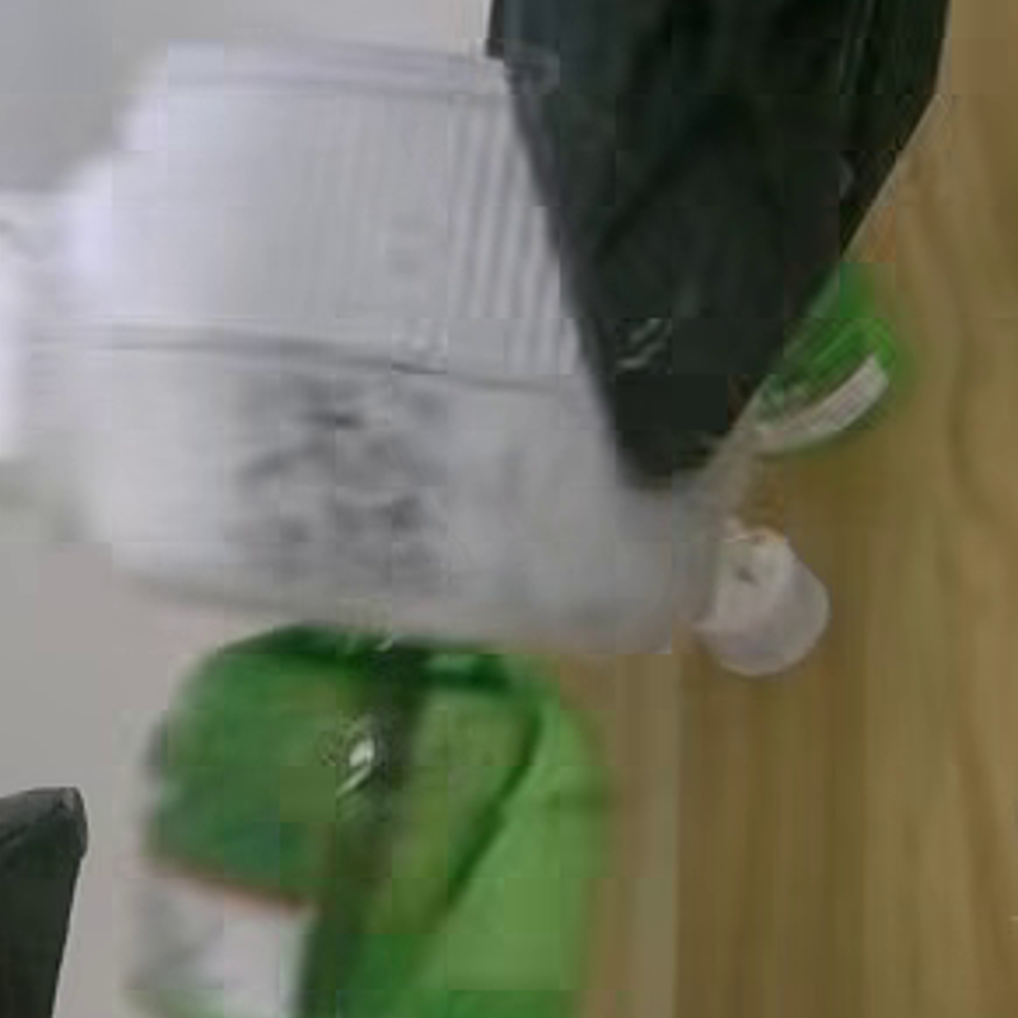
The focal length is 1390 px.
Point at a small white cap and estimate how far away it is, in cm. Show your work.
Position in the image: (764, 624)
Edges: (746, 673), (789, 543)
Size in pixels = sqrt((789 - 746)**2 + (673 - 543)**2) = 137 px
Actual size ~ 2.8 cm
Depth = focal length * actual size / size in pixels = 1390 * 2.8 / 137 = 28.4 cm
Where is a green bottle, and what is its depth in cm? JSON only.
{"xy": [372, 830], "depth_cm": 11.5}
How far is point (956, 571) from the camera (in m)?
0.275
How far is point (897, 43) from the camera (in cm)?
9.3
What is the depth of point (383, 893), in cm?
11.6
